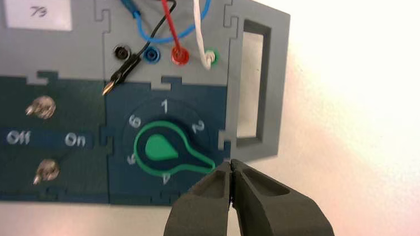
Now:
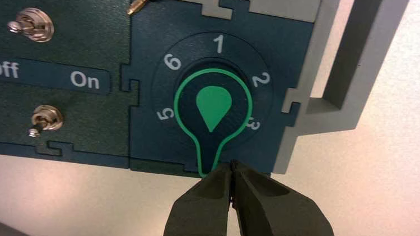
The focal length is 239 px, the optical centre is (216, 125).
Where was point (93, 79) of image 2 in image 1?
[81, 139]
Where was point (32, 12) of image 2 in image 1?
[43, 98]
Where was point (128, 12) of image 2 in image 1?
[103, 92]
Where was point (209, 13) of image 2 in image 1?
[156, 88]
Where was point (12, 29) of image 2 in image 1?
[28, 111]
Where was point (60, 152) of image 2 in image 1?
[56, 196]
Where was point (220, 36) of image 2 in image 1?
[165, 101]
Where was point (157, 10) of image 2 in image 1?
[122, 90]
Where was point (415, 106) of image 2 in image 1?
[349, 135]
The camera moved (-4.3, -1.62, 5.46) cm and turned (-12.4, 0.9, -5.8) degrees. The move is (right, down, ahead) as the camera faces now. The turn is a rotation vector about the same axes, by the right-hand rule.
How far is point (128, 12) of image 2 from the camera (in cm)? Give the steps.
Match in image 1: (103, 92)
Lens distortion: small
Without the rotation = (103, 92) rotated by (12.4, -0.9, 5.8) degrees = (98, 24)
Shift in x = 98 - 128 = -30 px
Pixels from centre = 98 - 216 = -118 px
Depth = (focal length * move right - pixels from centre * move ahead) / shift = (239 * (-4.3) - (-118) * 5.46) / (-30) = (-1027.7 - (-644.28)) / (-30) = -383.42 / (-30) = 12.8 cm
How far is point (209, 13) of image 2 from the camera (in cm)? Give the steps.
Match in image 1: (156, 88)
Lens distortion: small
Without the rotation = (156, 88) rotated by (12.4, -0.9, 5.8) degrees = (155, 25)
Shift in x = 155 - 209 = -54 px
Pixels from centre = 155 - 216 = -61 px
Depth = (focal length * move right - pixels from centre * move ahead) / shift = (239 * (-4.3) - (-61) * 5.46) / (-54) = (-1027.7 - (-333.06)) / (-54) = -694.64 / (-54) = 12.9 cm
